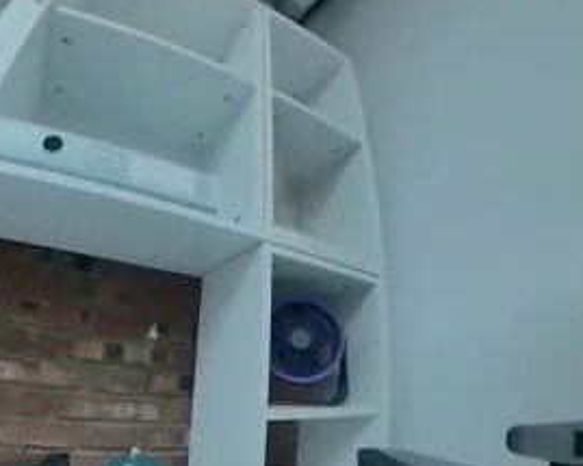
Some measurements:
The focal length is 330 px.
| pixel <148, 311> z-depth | 66.0 centimetres. |
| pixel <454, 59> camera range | 92.3 centimetres. |
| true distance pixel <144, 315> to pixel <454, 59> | 109.8 centimetres. |
